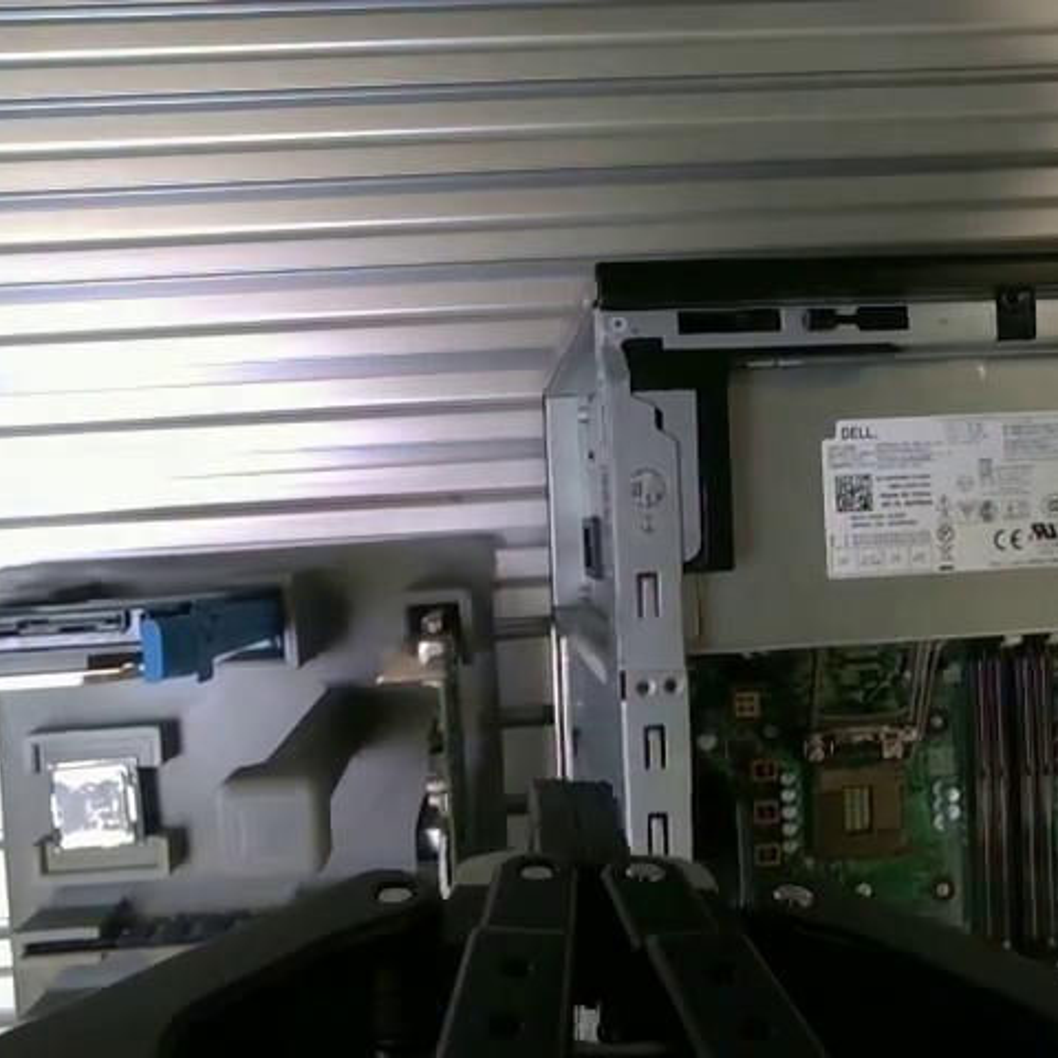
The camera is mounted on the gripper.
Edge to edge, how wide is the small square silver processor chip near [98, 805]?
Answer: 3.6 cm
